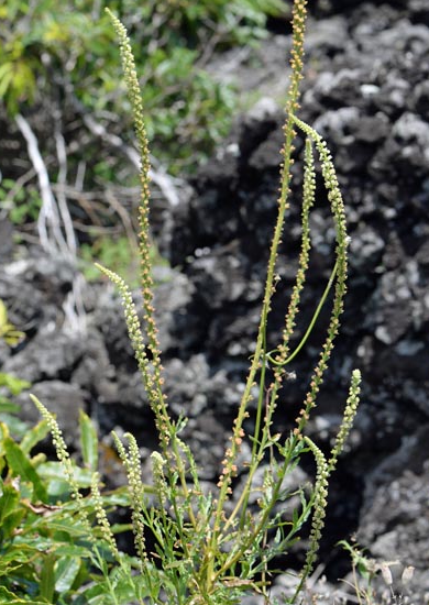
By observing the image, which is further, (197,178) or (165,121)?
(165,121)

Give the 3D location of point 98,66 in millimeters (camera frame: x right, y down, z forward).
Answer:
(-849, -1725, 6732)

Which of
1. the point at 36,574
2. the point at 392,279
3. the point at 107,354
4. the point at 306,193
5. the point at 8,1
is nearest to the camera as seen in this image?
the point at 306,193

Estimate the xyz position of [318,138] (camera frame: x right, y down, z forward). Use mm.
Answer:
(215, -340, 1909)

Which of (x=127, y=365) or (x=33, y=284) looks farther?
(x=33, y=284)

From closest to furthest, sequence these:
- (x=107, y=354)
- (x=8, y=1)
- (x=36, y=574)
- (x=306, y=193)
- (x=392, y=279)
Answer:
1. (x=306, y=193)
2. (x=36, y=574)
3. (x=392, y=279)
4. (x=107, y=354)
5. (x=8, y=1)

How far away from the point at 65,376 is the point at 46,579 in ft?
7.78

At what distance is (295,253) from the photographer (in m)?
4.12

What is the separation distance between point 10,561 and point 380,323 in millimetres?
2007

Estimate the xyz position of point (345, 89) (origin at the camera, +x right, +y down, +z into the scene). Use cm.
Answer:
(62, -100, 433)

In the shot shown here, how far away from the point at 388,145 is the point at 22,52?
333cm

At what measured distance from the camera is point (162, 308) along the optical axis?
15.3ft

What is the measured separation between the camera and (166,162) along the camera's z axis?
6916mm

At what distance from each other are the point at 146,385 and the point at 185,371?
2024mm

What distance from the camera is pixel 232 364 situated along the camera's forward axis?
14.1ft

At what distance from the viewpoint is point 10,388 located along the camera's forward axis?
4.75 meters

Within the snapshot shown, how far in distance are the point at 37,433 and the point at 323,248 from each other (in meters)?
1.47

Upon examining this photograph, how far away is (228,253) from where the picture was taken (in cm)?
439

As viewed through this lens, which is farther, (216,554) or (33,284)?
(33,284)

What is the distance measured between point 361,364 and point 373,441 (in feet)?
1.16

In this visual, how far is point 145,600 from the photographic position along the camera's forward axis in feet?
10.3

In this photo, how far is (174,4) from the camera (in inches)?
287

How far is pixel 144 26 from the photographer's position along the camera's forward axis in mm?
7279
